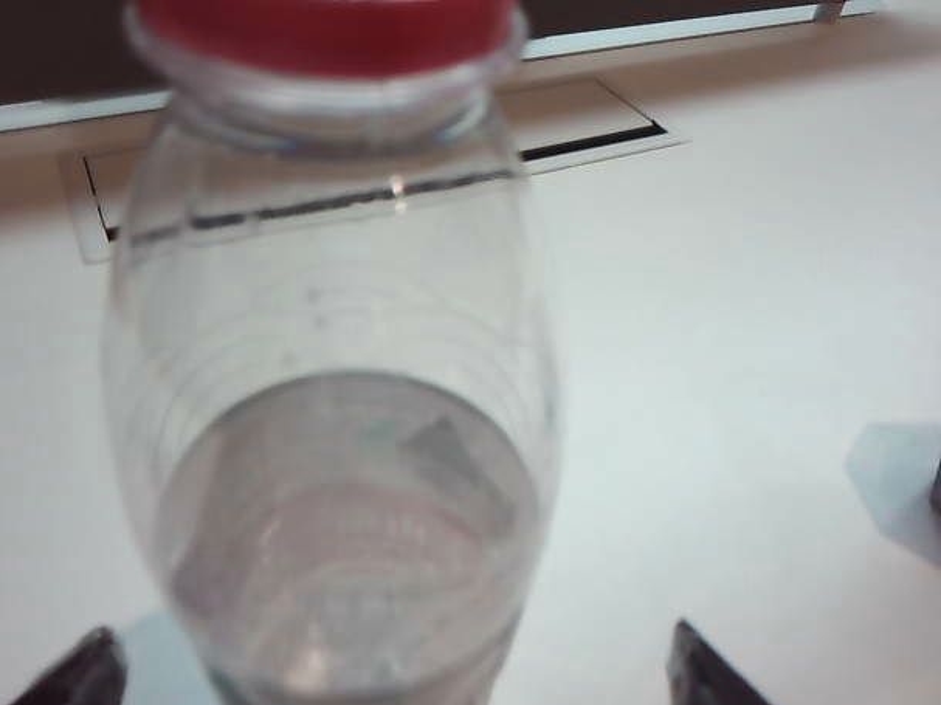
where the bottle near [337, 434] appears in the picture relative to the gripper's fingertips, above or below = above
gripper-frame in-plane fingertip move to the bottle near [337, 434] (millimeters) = 44 to the left / 87 down
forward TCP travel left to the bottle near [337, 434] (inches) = 7.2
